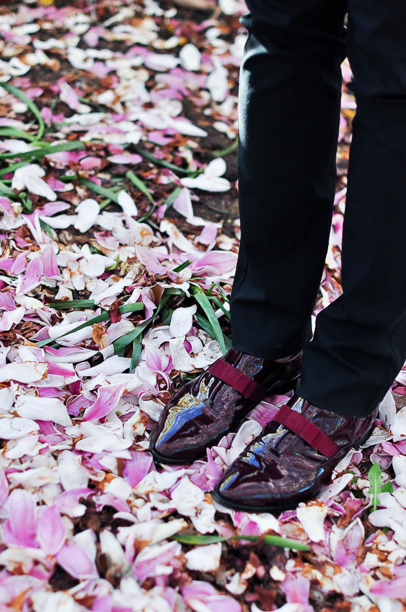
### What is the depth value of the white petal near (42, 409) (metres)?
I'd say 1.228 metres.

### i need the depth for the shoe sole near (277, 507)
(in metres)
Close to 1.164 metres.

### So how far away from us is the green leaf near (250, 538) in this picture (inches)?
The green leaf near (250, 538) sits about 44.1 inches away.

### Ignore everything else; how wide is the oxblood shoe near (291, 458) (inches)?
Somewhere near 4.5 inches.

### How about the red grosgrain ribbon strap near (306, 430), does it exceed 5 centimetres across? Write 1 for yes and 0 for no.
0

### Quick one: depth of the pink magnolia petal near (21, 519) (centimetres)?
Maybe 108.5 centimetres.

